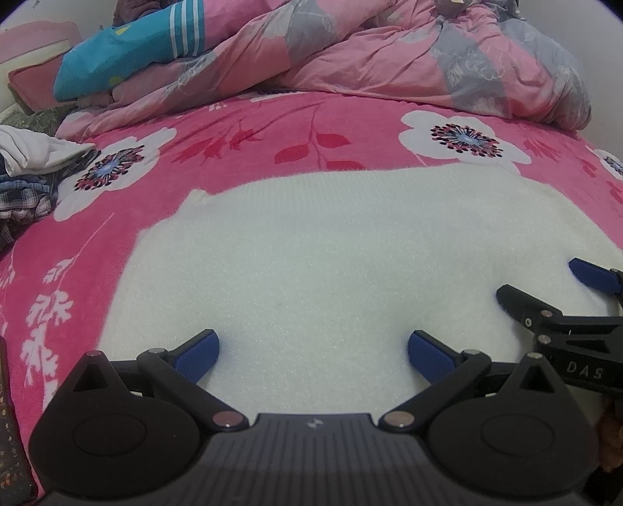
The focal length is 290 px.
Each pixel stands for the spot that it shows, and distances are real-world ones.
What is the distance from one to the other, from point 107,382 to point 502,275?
214mm

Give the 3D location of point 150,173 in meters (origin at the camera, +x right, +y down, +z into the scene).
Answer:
(-0.226, -0.130, 0.342)

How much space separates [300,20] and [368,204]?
54.2 cm

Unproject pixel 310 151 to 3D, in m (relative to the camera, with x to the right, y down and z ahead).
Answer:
(-0.004, -0.148, 0.354)

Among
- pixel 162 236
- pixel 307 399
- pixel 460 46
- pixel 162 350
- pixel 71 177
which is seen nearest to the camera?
pixel 162 350

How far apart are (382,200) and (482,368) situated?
171 millimetres

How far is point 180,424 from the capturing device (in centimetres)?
5.4

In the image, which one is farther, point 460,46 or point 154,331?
point 460,46

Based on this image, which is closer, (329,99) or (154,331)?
(154,331)

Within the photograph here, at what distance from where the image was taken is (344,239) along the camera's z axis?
0.191 meters

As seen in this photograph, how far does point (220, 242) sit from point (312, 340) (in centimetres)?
9.6

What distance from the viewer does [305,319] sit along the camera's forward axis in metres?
0.151

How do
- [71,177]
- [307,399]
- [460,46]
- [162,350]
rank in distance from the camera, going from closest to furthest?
[162,350] → [307,399] → [71,177] → [460,46]

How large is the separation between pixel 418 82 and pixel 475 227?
44.7 cm

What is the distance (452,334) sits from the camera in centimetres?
14.1

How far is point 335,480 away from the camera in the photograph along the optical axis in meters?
0.042

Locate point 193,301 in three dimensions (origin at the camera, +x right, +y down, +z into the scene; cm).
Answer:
(-6.9, 2.0, 15.8)

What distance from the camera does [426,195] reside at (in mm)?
231

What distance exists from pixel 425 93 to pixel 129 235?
572 millimetres

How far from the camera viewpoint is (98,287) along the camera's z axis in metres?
0.196

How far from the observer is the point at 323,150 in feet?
1.177

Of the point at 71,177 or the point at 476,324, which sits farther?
the point at 71,177

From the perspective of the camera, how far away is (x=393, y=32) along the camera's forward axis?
0.548 metres
